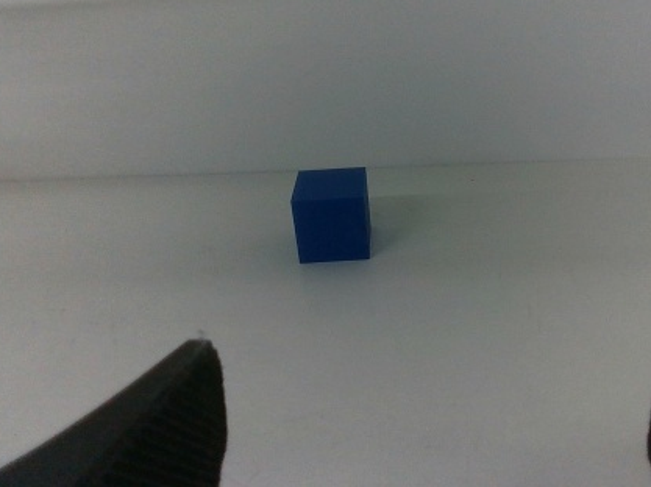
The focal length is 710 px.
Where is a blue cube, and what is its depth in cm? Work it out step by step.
Position in the image: (330, 203)
Edge pixels: (328, 170), (334, 259)
Apparent size = √((334 − 328)² + (259 − 170)²) = 89 px
Actual size ≈ 6.5 cm
Distance = focal length × actual size ÷ apparent size = 710 × 6.5 ÷ 89 = 51.9 cm
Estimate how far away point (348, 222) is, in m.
0.492
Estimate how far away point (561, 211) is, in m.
0.572
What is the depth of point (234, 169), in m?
0.676
